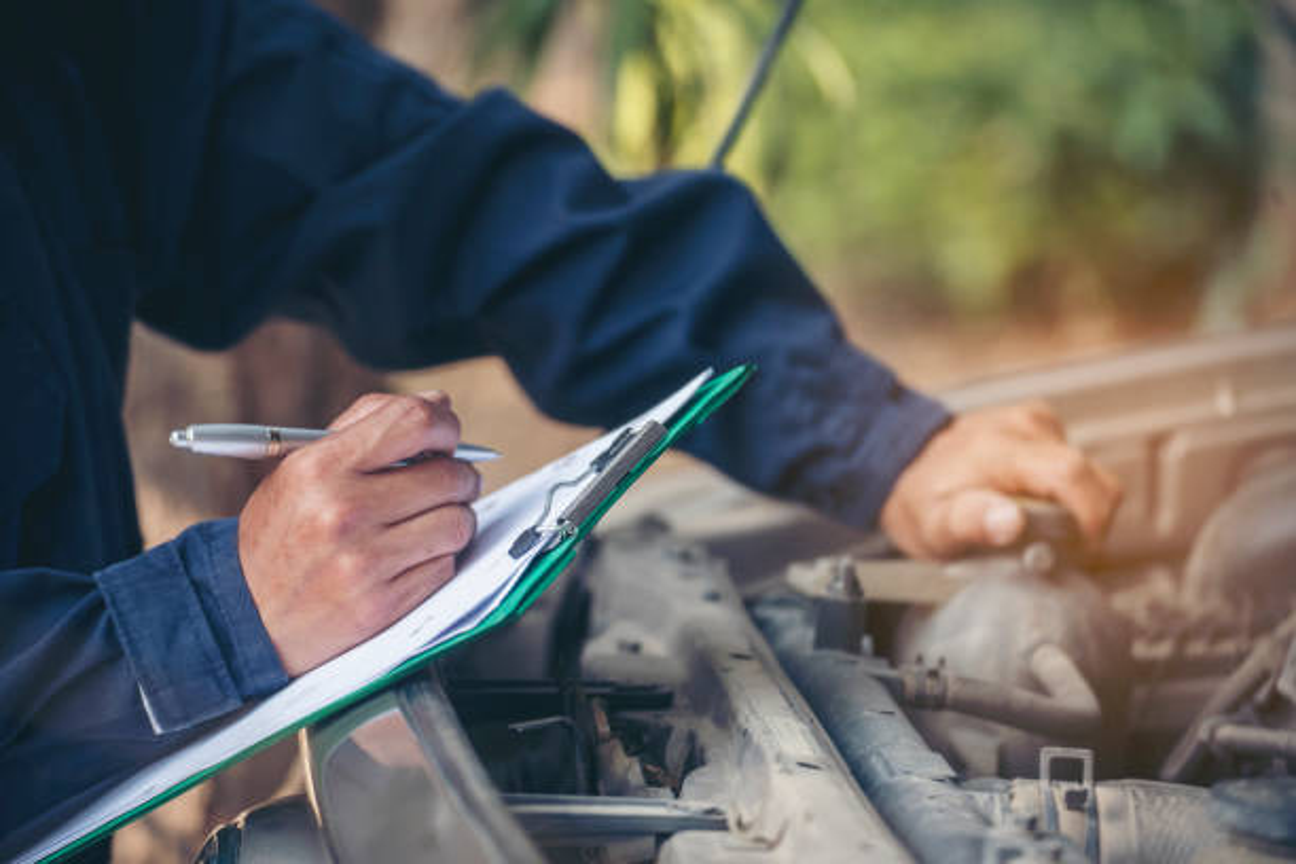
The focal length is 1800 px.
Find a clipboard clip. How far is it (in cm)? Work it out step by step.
Pixel: (594, 490)
Opposite edges: (513, 558), (661, 424)
Size in the image = √((661 - 513)² + (558 - 424)²) = 200 px
Actual size ≈ 8.3 cm
Distance = focal length · actual size / size in the image = 1800 · 8.3 / 200 = 74.7 cm
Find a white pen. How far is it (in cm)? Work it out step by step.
Pixel: (274, 441)
Opposite edges: (172, 437), (498, 454)
Size in the image = √((498 - 172)² + (454 - 437)²) = 326 px
Actual size ≈ 14.1 cm
Distance = focal length · actual size / size in the image = 1800 · 14.1 / 326 = 77.9 cm
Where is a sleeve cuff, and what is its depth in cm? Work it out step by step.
Pixel: (191, 627)
Opposite edges: (168, 543), (217, 716)
Size in the image = √((217 - 168)² + (716 - 543)²) = 180 px
Actual size ≈ 7.7 cm
Distance = focal length · actual size / size in the image = 1800 · 7.7 / 180 = 77.0 cm
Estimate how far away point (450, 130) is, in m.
1.109
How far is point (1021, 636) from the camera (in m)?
0.951
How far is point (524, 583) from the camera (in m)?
0.720
